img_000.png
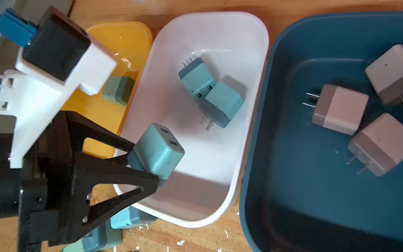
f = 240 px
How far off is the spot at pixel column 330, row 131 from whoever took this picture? Around 28.0 centimeters.
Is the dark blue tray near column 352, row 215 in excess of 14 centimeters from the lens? Yep.
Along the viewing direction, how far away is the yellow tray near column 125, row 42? Around 42.8 centimeters.
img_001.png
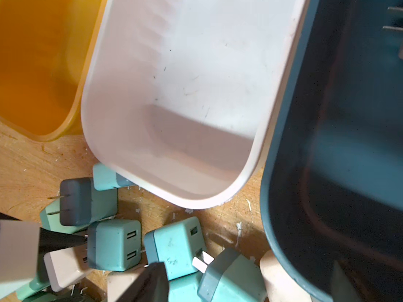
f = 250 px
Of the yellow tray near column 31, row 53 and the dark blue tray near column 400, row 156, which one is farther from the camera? The yellow tray.
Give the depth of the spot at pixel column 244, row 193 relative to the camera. Around 22.0 centimeters.
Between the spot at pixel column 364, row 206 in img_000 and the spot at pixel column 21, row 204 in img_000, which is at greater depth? The spot at pixel column 364, row 206 in img_000.
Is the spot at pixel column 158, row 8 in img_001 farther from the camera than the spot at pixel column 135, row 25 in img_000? Nope.
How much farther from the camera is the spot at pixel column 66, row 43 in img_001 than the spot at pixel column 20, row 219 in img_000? 20.7 centimeters.
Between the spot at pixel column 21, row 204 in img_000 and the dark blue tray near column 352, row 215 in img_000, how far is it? Around 28.5 centimeters.
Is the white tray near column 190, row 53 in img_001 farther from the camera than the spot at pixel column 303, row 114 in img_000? Nope.
